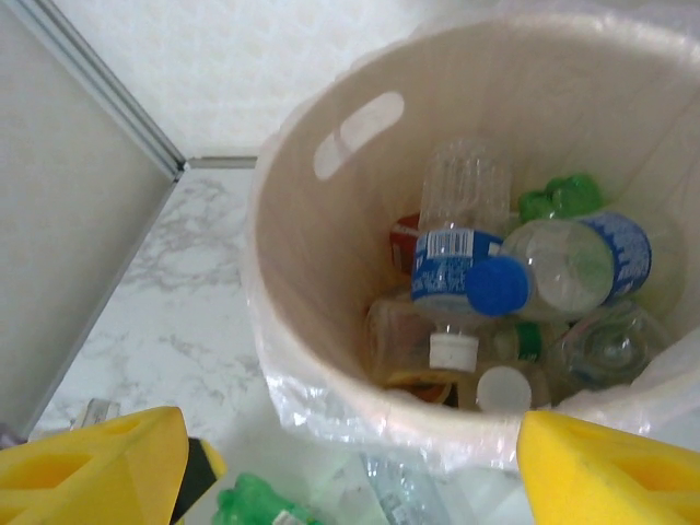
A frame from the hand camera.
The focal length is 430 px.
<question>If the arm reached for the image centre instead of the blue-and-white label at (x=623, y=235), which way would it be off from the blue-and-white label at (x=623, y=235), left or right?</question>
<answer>Left</answer>
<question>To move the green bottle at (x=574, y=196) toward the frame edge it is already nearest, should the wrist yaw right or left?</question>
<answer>Left</answer>
